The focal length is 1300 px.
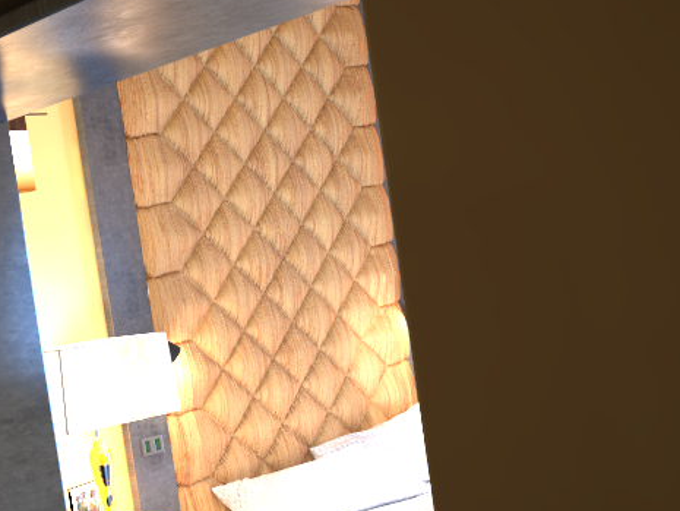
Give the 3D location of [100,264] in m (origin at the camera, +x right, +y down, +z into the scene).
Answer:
(-0.97, 0.04, 5.27)

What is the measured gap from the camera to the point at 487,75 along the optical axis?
103cm

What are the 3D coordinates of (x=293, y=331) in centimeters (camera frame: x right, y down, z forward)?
(-21, 35, 590)

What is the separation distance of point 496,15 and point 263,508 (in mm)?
4425

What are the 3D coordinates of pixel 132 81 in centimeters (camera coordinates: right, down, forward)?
(-86, -72, 542)

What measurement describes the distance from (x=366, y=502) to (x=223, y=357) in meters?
0.88

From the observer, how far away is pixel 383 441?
5978 millimetres

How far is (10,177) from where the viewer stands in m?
3.65

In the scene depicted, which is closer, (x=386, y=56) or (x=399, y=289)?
(x=386, y=56)

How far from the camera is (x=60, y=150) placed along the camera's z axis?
17.2 ft

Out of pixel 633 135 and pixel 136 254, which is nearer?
pixel 633 135

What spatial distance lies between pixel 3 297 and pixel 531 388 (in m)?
2.78

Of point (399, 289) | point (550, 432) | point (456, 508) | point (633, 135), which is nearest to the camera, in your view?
point (633, 135)

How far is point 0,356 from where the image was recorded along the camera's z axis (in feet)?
11.7

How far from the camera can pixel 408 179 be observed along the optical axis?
1102 mm

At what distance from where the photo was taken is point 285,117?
19.7ft

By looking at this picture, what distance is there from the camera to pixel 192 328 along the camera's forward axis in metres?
5.50

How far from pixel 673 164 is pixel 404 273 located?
0.27 metres

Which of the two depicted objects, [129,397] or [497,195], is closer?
[497,195]

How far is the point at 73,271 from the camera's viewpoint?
17.1 feet

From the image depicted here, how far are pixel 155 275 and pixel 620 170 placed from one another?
457 centimetres

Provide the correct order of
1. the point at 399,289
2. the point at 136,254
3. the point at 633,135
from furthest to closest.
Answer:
the point at 399,289, the point at 136,254, the point at 633,135

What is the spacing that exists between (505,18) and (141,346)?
150 inches
